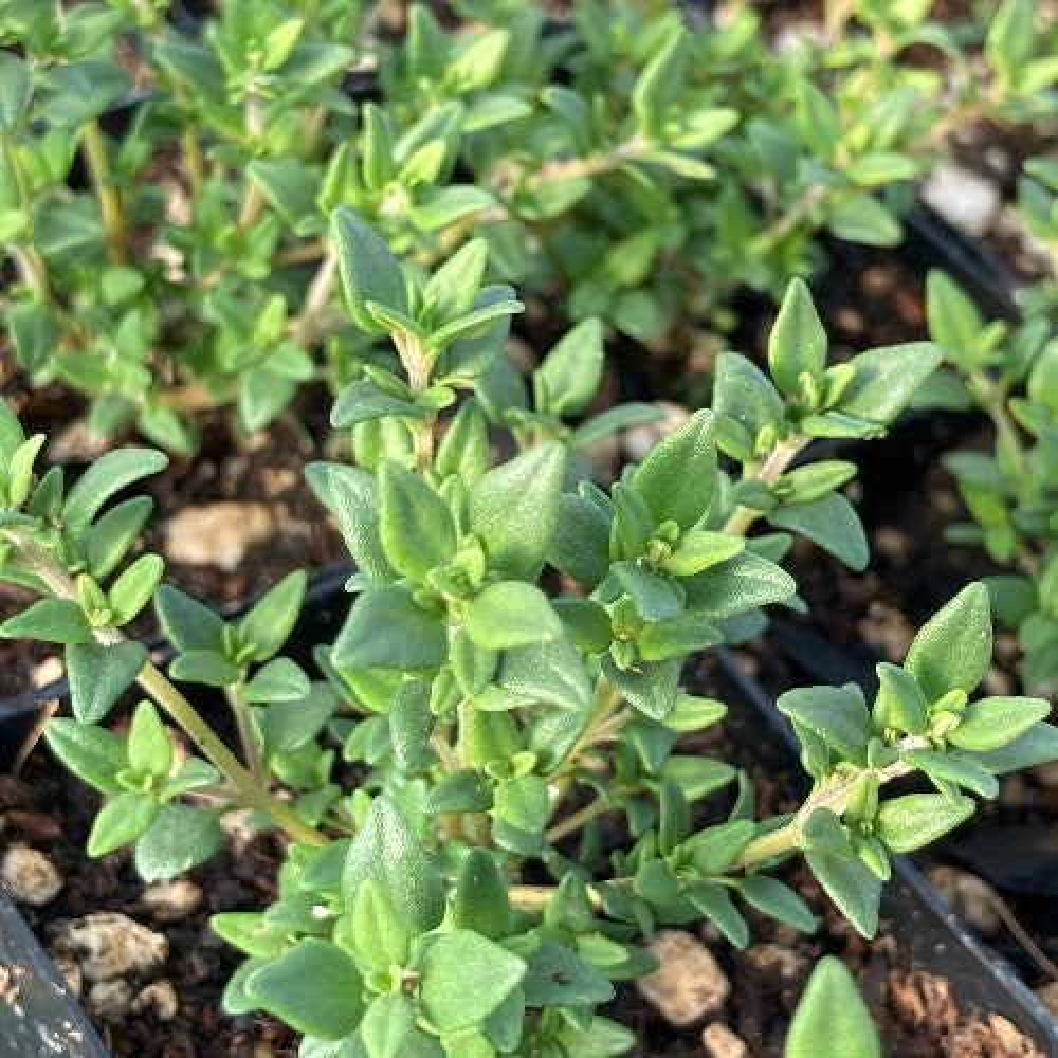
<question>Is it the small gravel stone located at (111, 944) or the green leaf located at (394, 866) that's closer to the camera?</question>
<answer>the green leaf</answer>
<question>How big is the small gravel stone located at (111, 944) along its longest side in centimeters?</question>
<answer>1.0 centimetres</answer>
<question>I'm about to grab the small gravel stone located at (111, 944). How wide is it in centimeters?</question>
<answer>0.6 centimetres</answer>
